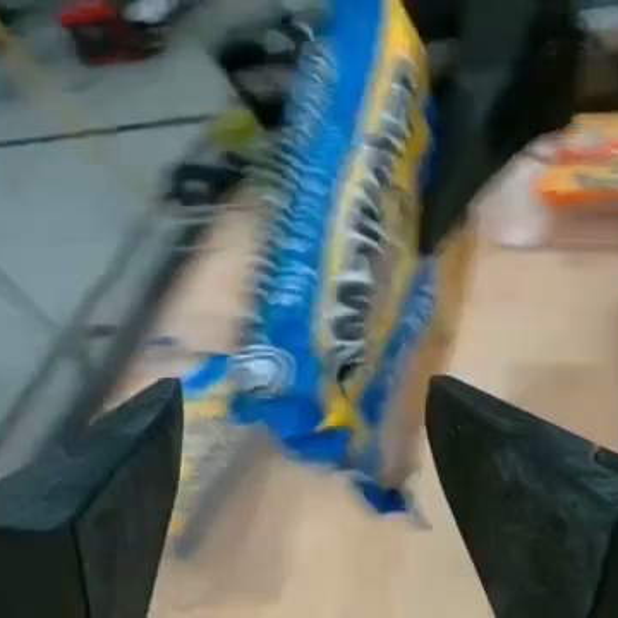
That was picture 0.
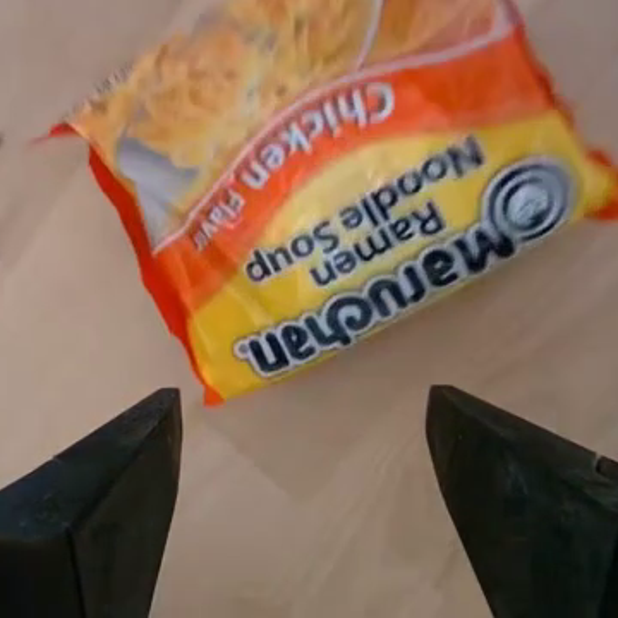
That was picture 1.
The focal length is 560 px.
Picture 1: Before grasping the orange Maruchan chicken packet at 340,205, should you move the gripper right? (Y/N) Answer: Y.
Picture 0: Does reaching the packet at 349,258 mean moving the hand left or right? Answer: Right.
